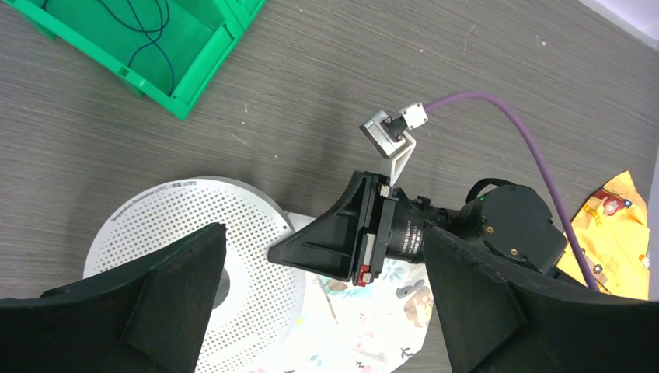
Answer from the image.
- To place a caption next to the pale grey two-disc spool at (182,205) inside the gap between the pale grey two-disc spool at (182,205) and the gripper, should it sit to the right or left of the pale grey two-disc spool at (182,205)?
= right
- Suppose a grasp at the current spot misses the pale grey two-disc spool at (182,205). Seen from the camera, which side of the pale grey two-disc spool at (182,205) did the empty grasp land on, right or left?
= right
